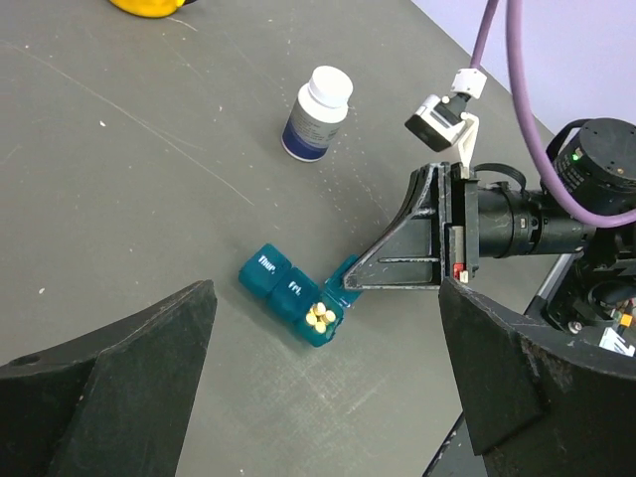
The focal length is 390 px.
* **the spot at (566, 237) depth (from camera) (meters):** 0.312
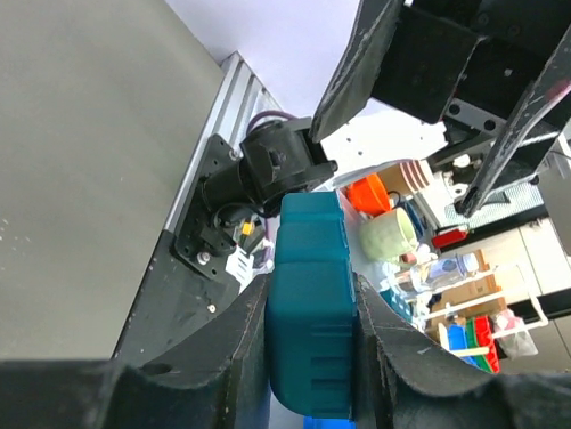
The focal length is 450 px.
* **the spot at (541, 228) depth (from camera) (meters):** 4.141
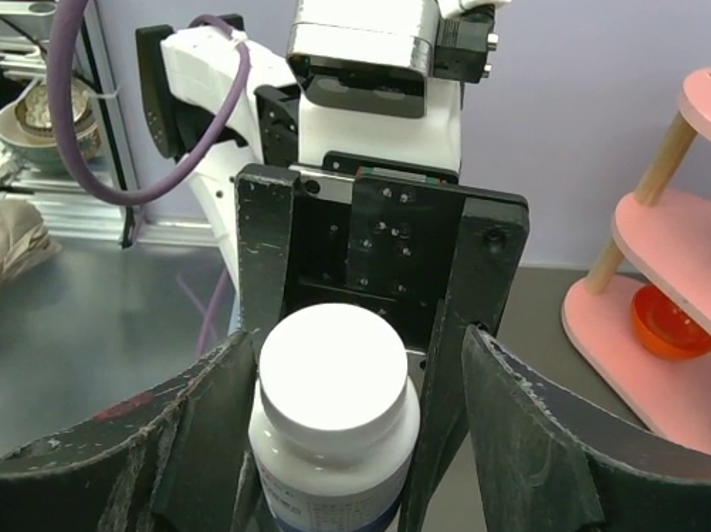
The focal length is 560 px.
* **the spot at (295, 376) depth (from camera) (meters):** 0.140
